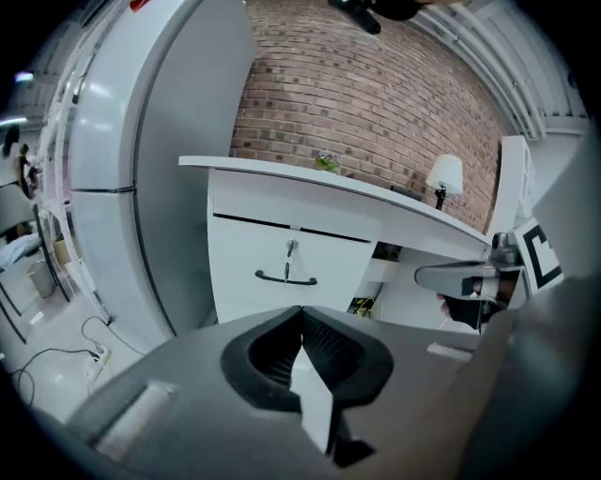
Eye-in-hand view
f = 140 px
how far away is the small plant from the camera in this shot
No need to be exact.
55 cm
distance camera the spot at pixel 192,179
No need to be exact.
40 cm
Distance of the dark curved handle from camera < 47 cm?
yep
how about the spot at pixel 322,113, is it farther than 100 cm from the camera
nope
